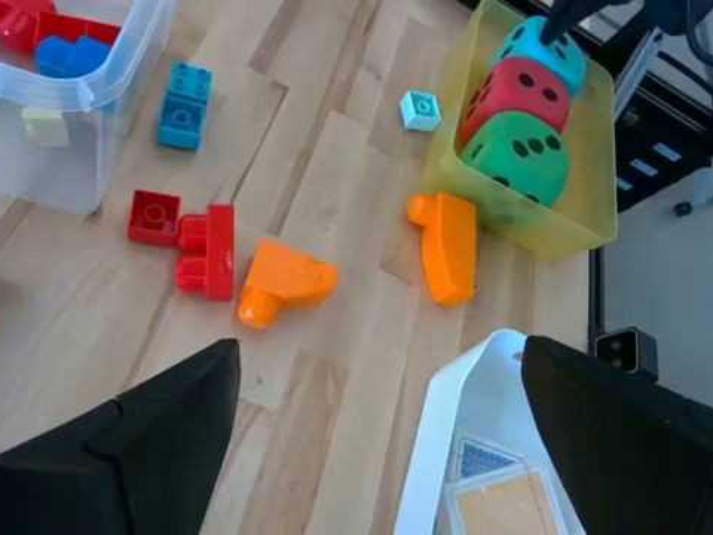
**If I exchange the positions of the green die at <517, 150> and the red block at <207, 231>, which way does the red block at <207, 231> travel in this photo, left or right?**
right

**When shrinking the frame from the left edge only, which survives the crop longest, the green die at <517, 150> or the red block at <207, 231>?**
the green die

